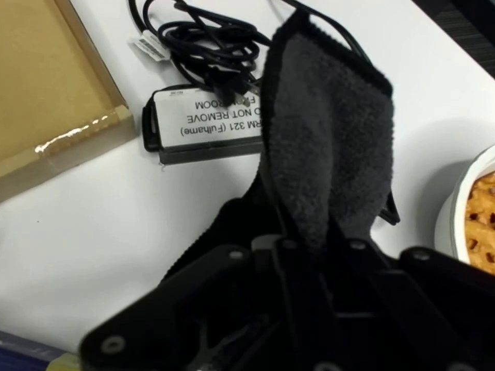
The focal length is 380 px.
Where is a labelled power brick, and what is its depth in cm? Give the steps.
Pixel: (197, 130)
Edges: (198, 88), (204, 160)
Apparent span = √((204 − 198)² + (160 − 88)²) = 72 px
Physical span ≈ 5.2 cm
Distance from the camera = focal length × physical span / apparent span = 380 × 5.2 / 72 = 27.4 cm
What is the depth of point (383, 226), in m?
0.304
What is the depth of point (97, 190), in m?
0.270
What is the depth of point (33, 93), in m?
0.275
